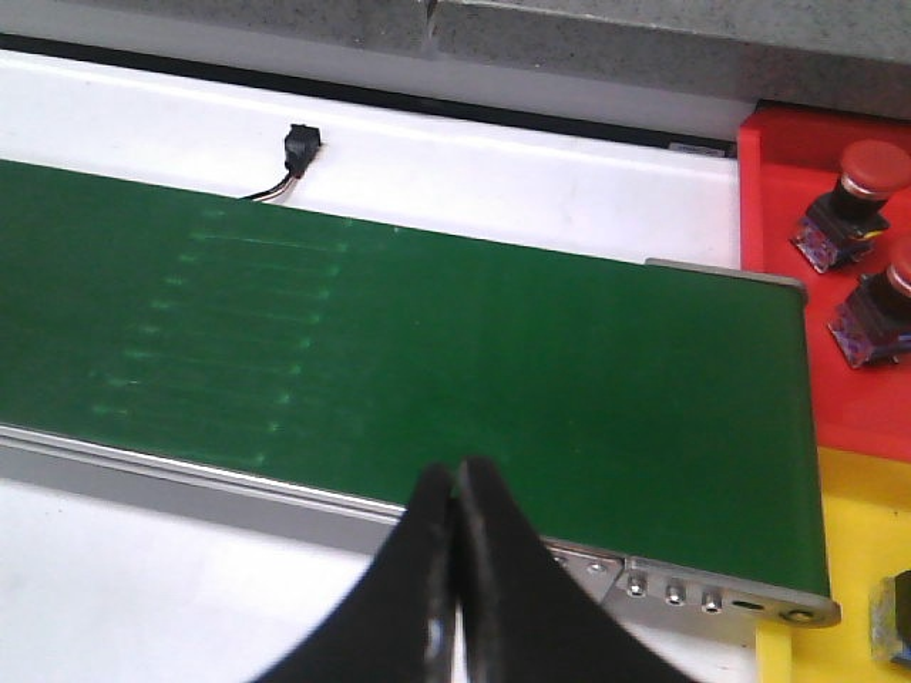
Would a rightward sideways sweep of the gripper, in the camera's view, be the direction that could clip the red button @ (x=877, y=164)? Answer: Yes.
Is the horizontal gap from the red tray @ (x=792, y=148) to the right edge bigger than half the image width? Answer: No.
